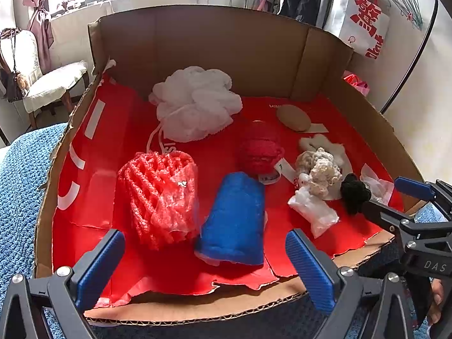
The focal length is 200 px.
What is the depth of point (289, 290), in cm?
9.6
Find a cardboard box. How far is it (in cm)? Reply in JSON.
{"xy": [204, 37], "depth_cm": 19.8}
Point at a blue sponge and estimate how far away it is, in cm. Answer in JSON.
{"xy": [234, 224], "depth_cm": 13.7}
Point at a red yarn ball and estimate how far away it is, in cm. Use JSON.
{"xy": [259, 151], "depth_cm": 16.7}
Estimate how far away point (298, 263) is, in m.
0.087
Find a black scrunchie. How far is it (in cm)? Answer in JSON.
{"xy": [355, 191], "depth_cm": 15.7}
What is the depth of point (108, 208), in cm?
13.8
